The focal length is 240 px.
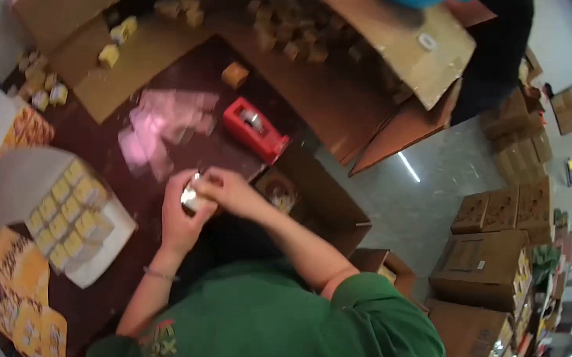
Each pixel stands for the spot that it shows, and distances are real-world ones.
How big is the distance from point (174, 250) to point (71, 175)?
27.5cm

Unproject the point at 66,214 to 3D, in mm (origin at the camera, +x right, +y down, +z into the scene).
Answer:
(-421, 68, 311)

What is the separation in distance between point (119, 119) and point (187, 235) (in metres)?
0.36

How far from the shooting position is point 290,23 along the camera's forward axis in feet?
1.99

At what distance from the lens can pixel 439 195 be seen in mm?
1644

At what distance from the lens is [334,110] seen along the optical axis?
602 millimetres

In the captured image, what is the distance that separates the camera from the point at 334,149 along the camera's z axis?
0.59 meters

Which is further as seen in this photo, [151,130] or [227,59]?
[227,59]

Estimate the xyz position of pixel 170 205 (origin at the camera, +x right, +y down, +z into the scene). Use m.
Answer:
(-0.181, 0.042, 0.345)

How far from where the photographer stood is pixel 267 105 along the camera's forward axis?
0.59 metres

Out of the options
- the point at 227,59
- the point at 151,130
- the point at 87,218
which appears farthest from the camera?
the point at 227,59

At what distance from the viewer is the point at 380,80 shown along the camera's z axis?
66.8 centimetres

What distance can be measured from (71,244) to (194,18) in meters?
0.66

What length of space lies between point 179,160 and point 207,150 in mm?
68

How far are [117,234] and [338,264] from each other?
45.3 centimetres

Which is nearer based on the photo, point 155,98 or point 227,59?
point 155,98

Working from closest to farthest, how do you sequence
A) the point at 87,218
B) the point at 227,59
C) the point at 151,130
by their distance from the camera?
the point at 87,218 → the point at 151,130 → the point at 227,59

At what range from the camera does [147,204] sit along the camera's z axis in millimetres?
450

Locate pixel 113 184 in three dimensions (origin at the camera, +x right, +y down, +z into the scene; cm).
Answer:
(-37.4, 1.2, 42.3)

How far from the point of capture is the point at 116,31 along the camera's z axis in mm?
441

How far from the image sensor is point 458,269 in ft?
3.56

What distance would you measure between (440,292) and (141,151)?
159.4 centimetres
